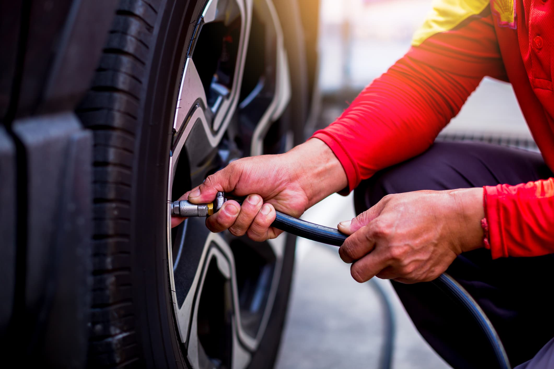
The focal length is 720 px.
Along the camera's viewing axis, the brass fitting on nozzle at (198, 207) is 89.2 cm out.
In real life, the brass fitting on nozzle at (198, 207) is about 7.0 cm long.
